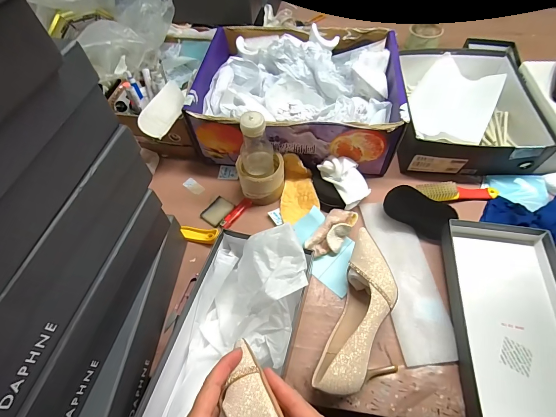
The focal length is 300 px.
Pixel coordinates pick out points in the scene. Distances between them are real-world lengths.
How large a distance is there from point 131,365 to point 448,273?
1.591ft

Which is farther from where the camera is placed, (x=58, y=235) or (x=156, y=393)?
(x=156, y=393)

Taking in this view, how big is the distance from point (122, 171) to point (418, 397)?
496 mm

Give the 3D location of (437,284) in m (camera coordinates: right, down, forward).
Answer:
(0.267, 0.128, 0.511)

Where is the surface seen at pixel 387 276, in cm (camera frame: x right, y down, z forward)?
(16.4, 10.2, 45.5)

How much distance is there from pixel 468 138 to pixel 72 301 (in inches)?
28.30

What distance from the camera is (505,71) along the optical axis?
2.303 ft

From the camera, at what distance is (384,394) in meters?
0.433

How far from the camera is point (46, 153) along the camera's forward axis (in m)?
0.259

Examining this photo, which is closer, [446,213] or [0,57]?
[0,57]

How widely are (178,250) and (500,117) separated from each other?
2.454 feet

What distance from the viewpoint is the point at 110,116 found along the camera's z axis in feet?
1.080

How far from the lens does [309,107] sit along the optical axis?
1.959 ft

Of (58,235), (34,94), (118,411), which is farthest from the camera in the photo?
(118,411)

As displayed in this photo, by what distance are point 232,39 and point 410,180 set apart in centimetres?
52.1

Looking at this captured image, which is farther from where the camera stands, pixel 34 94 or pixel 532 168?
pixel 532 168

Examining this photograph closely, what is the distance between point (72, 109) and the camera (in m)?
0.276

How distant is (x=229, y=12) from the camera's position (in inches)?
30.52

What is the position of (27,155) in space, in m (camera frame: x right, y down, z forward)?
(-0.199, -0.042, 0.241)

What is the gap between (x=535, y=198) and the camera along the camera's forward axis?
0.593 metres

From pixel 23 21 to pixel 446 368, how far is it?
60.6 cm

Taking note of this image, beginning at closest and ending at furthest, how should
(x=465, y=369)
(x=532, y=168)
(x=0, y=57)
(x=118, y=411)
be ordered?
(x=0, y=57)
(x=118, y=411)
(x=465, y=369)
(x=532, y=168)

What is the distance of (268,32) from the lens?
0.716 metres
